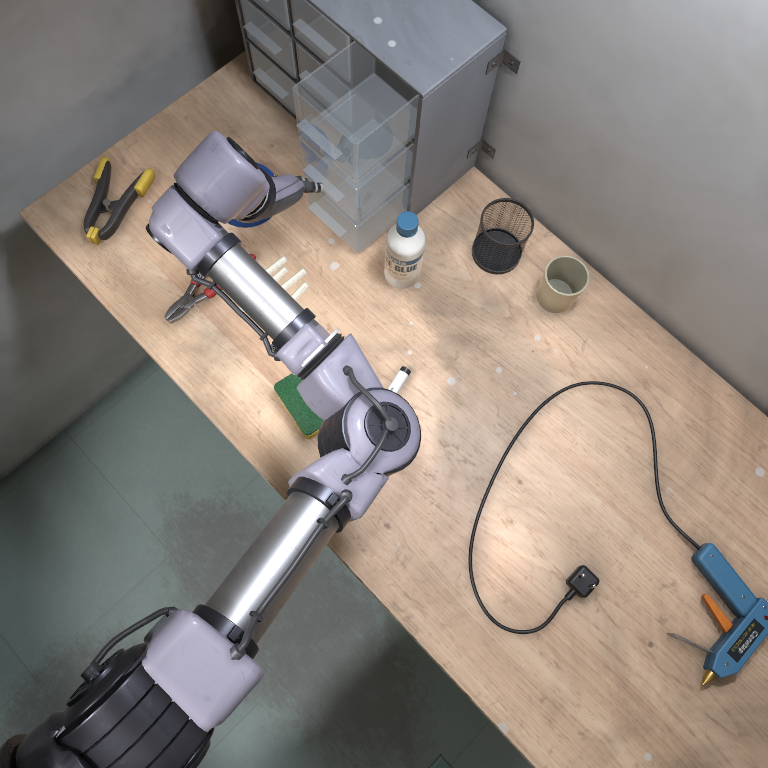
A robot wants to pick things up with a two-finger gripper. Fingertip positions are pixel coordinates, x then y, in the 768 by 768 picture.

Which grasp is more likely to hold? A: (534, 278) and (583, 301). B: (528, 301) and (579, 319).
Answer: A

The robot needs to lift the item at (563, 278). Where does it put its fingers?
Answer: [[536, 270], [587, 298]]

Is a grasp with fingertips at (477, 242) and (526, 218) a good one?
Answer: Yes

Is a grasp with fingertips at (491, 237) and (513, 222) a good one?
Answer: No

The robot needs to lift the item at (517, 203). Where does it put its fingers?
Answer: [[476, 222], [531, 241]]

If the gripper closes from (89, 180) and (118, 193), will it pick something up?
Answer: Yes

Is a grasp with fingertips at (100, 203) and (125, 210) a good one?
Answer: No

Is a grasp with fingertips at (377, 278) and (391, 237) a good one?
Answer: No

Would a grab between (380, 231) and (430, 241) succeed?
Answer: Yes

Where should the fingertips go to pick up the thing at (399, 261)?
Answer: [[378, 231], [432, 241]]

